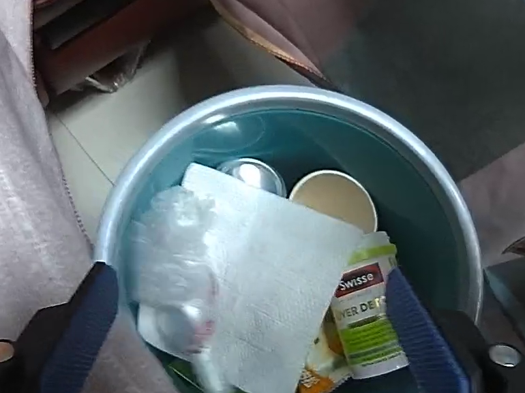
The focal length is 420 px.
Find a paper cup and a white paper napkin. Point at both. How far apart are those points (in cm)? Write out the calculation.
Paper cup: pixel (331, 196), depth ≈ 31.2 cm
White paper napkin: pixel (268, 299), depth ≈ 24.4 cm
Gap in the image plane ≈ 7.7 cm
Depth gap = 31.2 − 24.4 = 6.8 cm
Distance = √(gap in the image plane² + depth gap²) = √(7.7² + 6.8²) = 10.3 cm
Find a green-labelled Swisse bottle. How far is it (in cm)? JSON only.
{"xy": [366, 306], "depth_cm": 23.2}
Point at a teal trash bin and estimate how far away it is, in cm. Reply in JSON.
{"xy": [438, 189], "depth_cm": 25.4}
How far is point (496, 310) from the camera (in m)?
0.364
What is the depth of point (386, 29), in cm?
29.6
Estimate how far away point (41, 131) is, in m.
0.271
